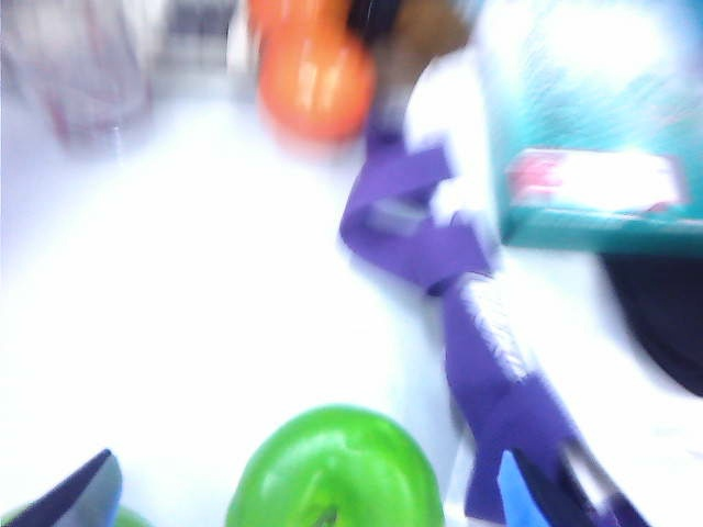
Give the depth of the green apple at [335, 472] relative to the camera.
177 millimetres
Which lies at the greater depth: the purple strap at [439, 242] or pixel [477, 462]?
The purple strap at [439, 242]
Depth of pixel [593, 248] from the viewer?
241 millimetres
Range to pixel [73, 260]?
309 millimetres
